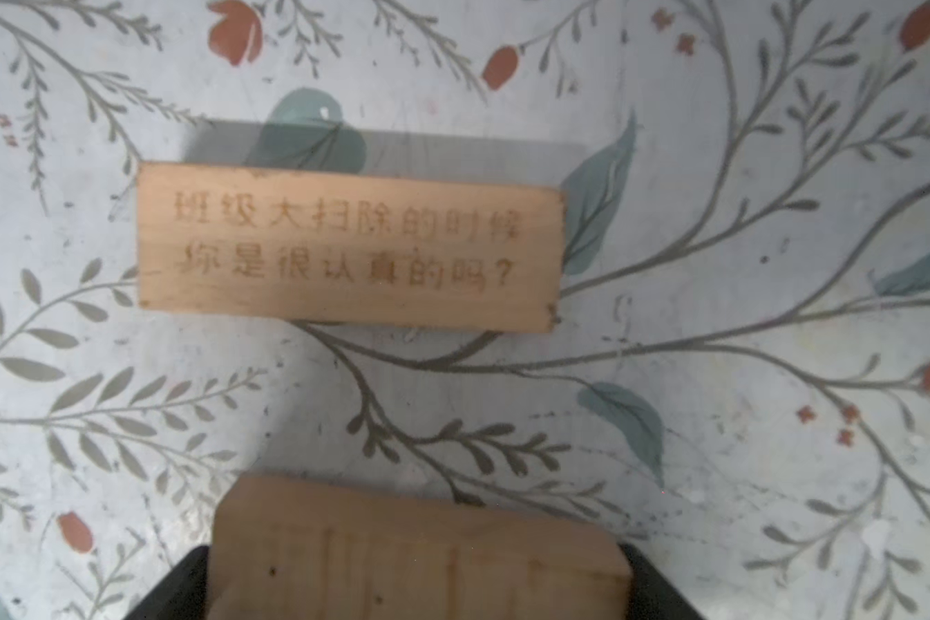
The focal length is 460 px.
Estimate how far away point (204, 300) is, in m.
0.083
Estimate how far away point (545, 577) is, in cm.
8.1
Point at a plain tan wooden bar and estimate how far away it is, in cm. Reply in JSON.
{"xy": [418, 585], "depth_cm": 8.2}
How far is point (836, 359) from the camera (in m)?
0.101
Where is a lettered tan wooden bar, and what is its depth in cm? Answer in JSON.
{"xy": [256, 242], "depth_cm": 8.2}
